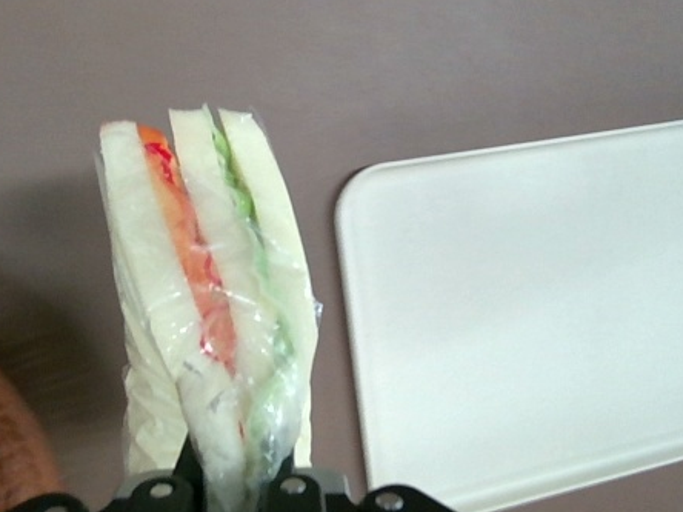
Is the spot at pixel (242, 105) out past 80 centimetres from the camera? No
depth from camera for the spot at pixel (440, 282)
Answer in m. Around 0.415 metres
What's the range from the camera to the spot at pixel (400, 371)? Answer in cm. Around 42.0 centimetres
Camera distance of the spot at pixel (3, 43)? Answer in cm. Around 32.6 centimetres
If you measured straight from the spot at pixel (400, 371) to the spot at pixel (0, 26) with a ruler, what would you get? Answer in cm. Around 32.7 centimetres
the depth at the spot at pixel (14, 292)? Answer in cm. Around 35.1 centimetres
